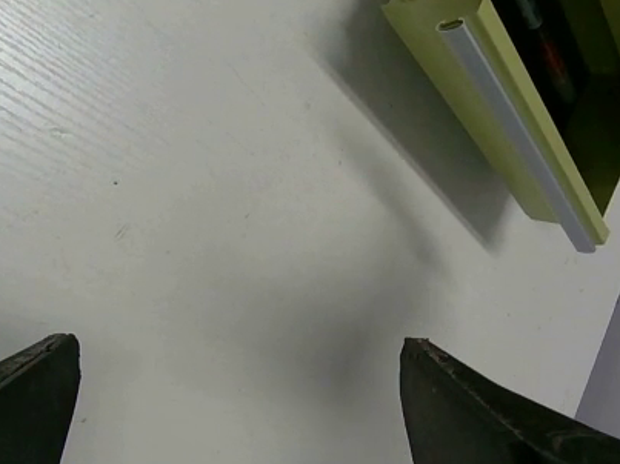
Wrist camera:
3D distance between pixel column 240, row 358 and pixel column 602, row 328 - 0.56 m
camera range to pixel column 246, row 218 - 0.30 m
less depth (pixel column 128, row 387 vs pixel column 240, row 358) - pixel column 128, row 387
pixel column 556, row 211 observed depth - 0.40 m
closer one (pixel column 496, row 159, pixel column 602, row 328) - pixel column 496, row 159
